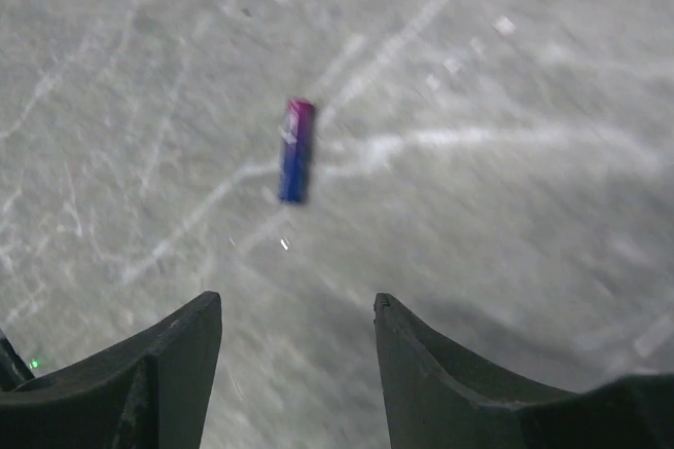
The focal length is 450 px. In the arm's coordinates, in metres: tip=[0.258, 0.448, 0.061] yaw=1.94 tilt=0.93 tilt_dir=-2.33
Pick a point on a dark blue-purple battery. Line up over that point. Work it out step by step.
Dark blue-purple battery: at (299, 108)
Spot straight below the gripper: (352, 283)
Gap right in the picture ~ -0.019 m
Gap up in the picture ~ 0.073 m
Picture right, in the arm's axes = (cos(yaw), sin(yaw)) = (cos(1.94), sin(1.94)) = (-0.361, 0.933)
Picture up, in the arm's axes = (-sin(yaw), cos(yaw)) = (-0.933, -0.361)
Move = gap right * picture right + gap up * picture up = -0.019 * (-0.361, 0.933) + 0.073 * (-0.933, -0.361) = (-0.061, -0.044) m
New position = tip + move = (0.258, 0.448) + (-0.061, -0.044) = (0.197, 0.404) m
Distance to move = sqrt((-0.061)**2 + (-0.044)**2) = 0.075 m
Already lined up (within 0.02 m)? 0.075 >= 0.02, so no
